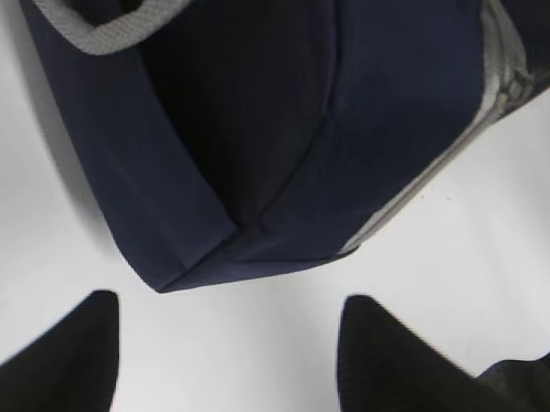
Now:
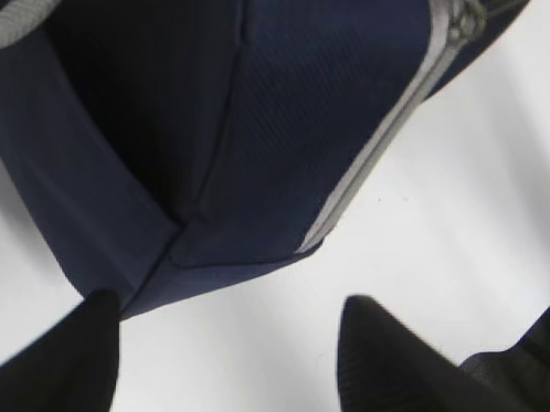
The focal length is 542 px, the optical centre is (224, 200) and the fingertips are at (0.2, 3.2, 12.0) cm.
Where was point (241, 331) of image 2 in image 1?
[274, 317]
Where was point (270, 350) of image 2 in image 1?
[299, 337]
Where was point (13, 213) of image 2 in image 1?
[79, 195]
